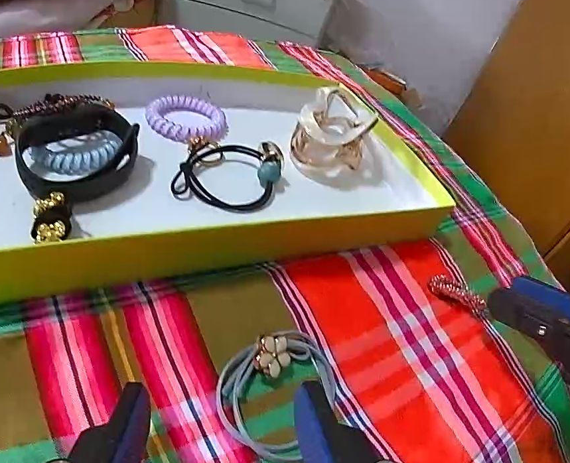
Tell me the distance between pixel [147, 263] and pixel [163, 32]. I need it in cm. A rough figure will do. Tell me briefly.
It's about 29 centimeters.
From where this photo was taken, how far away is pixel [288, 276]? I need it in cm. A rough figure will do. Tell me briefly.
Depth: 19 centimeters.
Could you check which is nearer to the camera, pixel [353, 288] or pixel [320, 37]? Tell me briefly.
It looks like pixel [353, 288] is nearer.
